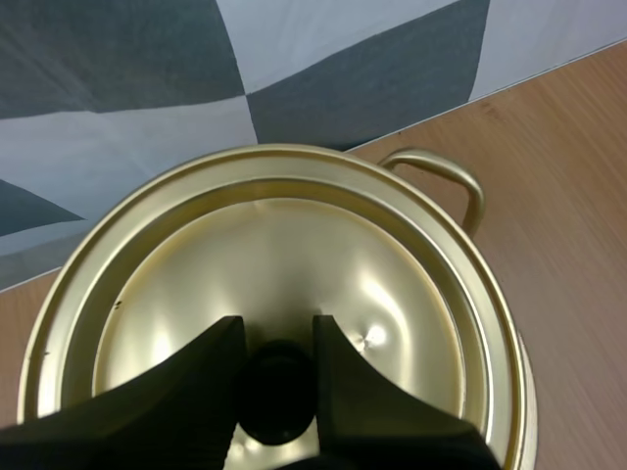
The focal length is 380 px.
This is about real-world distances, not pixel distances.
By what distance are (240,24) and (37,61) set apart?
83 mm

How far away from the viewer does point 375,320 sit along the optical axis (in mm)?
144

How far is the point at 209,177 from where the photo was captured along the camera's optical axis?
0.14 meters

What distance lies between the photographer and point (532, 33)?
0.840 feet

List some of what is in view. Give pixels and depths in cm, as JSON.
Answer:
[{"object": "lid", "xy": [273, 294], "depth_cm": 14.5}]

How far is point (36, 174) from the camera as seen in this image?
232 millimetres

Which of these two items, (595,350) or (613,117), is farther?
(613,117)

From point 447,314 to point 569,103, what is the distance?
0.23 meters

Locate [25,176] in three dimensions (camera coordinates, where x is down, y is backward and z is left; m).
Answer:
(-0.035, -0.232, 0.182)

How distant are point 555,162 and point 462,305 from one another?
188 millimetres

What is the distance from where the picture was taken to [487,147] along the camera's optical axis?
0.882 feet

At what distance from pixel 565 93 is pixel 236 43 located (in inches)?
9.85

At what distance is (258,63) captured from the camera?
18.1 cm

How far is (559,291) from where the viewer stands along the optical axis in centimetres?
24.0

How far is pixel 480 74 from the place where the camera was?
0.26 m

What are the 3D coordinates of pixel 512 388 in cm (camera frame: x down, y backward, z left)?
(5.3, -13.1, -6.6)

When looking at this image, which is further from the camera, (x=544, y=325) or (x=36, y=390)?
(x=544, y=325)
